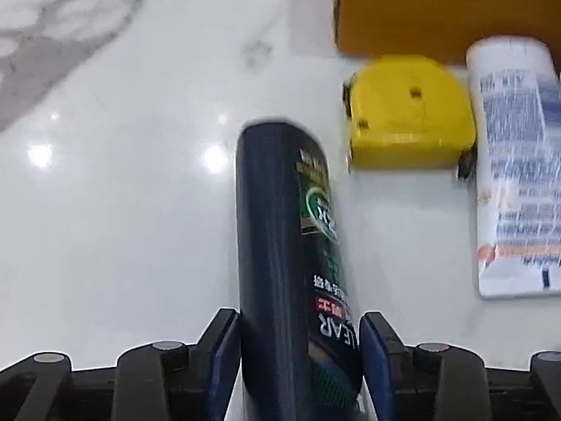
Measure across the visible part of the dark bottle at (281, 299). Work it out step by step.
Actual size ≈ 2.9 cm
Endpoints: (240, 302), (345, 295)
Size in pixels = √((345 − 240)² + (302 − 295)²) = 105 px
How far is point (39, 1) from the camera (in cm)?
28.9
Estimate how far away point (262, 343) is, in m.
0.135
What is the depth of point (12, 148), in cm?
23.2
